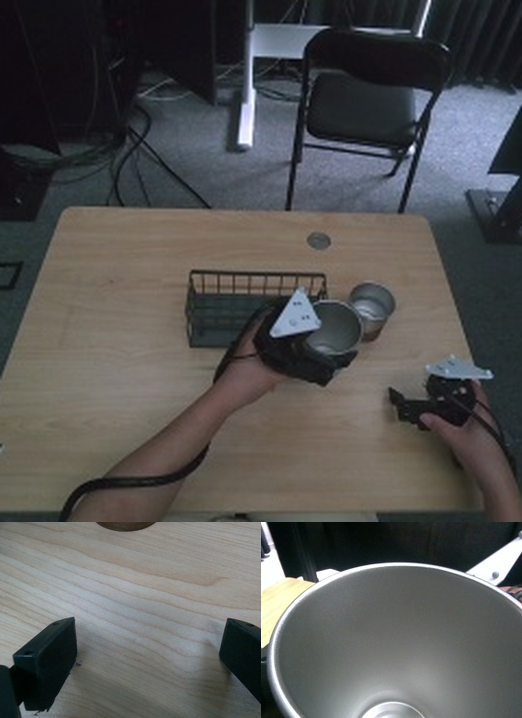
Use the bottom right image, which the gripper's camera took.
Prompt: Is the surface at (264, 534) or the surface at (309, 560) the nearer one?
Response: The surface at (309, 560).

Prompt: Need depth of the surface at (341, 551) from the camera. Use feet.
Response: 4.6 ft.

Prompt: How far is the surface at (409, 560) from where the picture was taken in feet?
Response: 3.9 ft.

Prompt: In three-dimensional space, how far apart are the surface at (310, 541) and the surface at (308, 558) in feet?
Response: 0.4 ft.

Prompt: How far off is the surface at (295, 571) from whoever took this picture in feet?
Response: 4.4 ft.

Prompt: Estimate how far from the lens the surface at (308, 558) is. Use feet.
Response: 4.3 ft.

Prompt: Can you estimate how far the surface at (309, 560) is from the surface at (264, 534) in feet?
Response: 3.5 ft.

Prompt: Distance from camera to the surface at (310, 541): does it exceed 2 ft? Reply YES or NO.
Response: YES.

